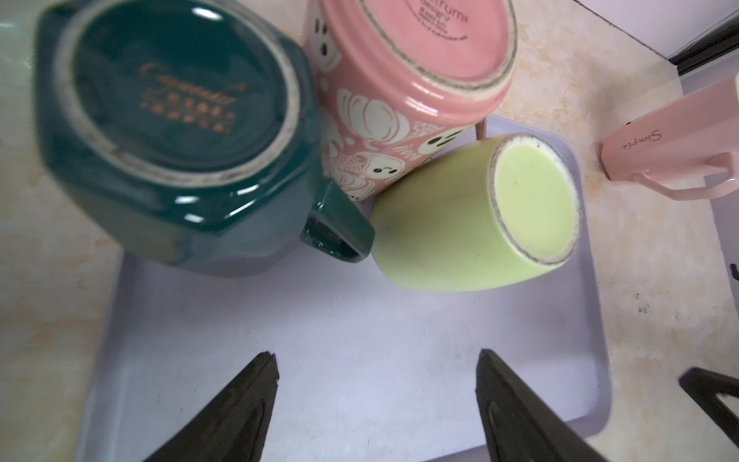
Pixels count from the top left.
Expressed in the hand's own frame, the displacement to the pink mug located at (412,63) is 0.5 inches right, 3.7 inches up and 1.3 inches forward.
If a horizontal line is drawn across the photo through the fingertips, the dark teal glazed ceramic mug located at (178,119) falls above it.
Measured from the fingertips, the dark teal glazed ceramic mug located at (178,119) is 3.6 inches away.
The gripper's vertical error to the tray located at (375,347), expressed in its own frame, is 2.5 inches down.
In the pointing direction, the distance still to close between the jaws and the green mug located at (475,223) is 1.4 inches.
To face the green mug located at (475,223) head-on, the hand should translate 1.7 inches right and 1.5 inches up.
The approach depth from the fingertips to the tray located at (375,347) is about 2.3 inches.
